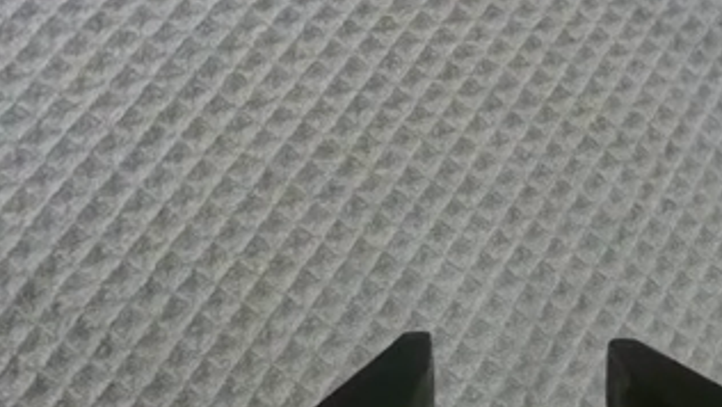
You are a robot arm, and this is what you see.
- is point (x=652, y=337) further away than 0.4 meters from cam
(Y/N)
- N
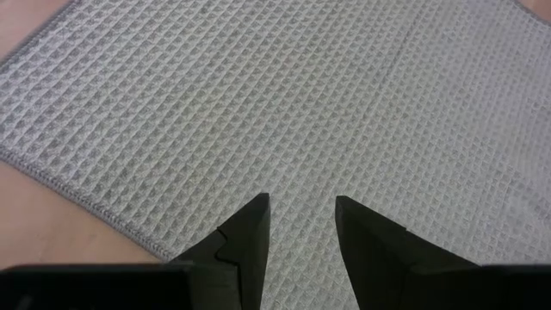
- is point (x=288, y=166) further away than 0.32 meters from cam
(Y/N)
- N
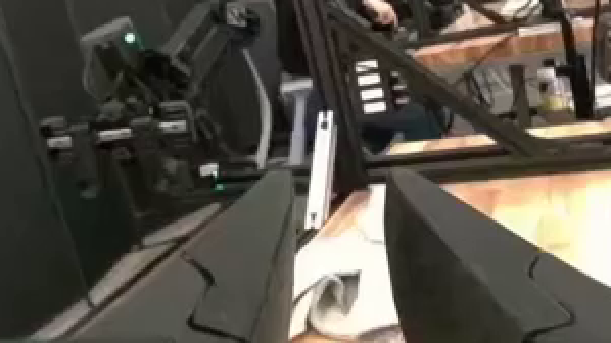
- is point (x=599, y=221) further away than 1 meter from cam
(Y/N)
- N
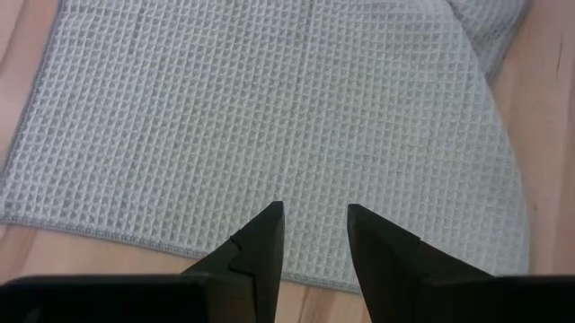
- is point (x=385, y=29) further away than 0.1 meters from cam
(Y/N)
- Y
